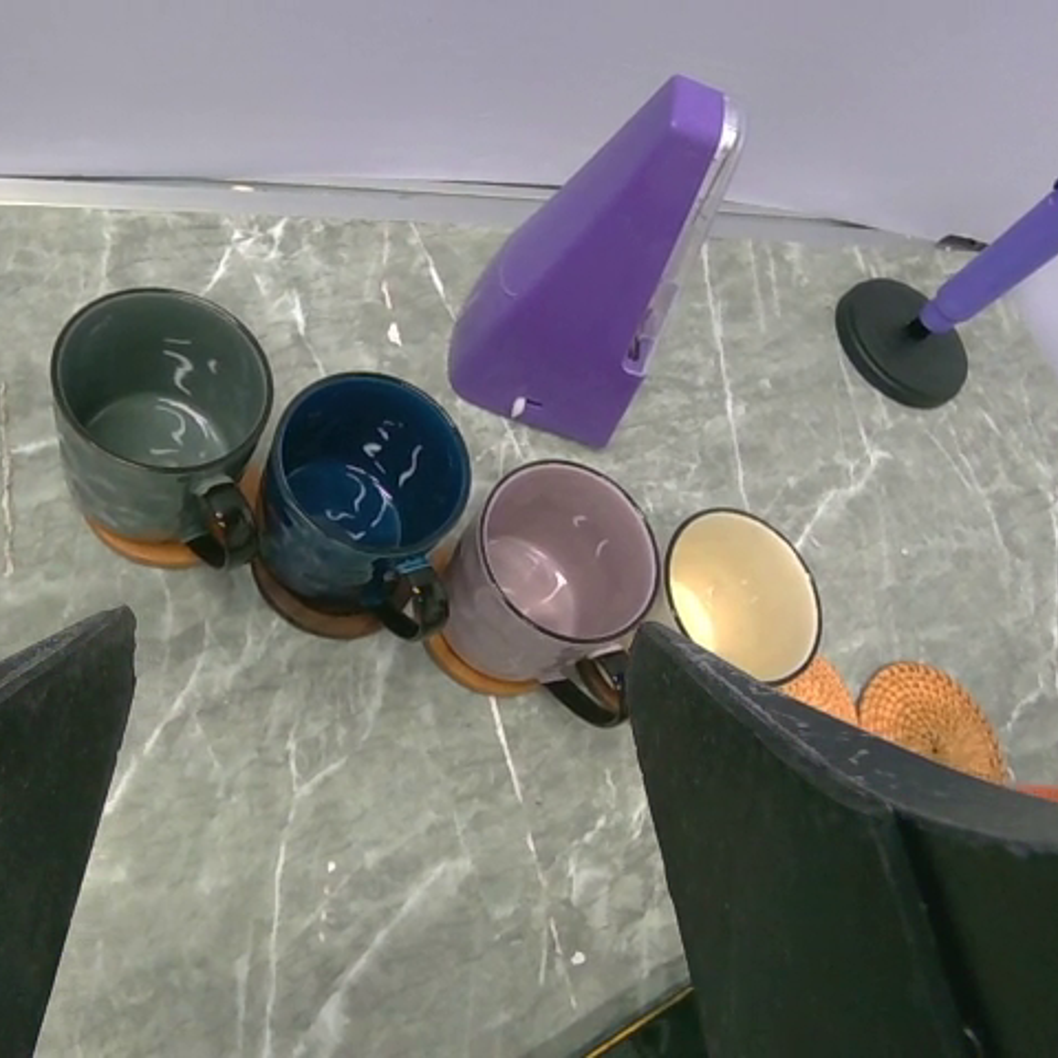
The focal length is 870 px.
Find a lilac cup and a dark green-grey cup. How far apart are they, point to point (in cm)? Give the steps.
Lilac cup: pixel (552, 574), depth ≈ 45.6 cm
Dark green-grey cup: pixel (164, 386), depth ≈ 41.9 cm
Gap in the image plane ≈ 21.5 cm
Depth gap = 45.6 − 41.9 = 3.7 cm
Total distance = √(gap in the image plane² + depth gap²) = √(21.5² + 3.7²) = 21.8 cm
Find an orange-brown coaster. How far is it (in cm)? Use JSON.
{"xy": [918, 706], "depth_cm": 53.1}
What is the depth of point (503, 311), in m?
0.470
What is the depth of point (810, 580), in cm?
42.5
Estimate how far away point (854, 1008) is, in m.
0.073
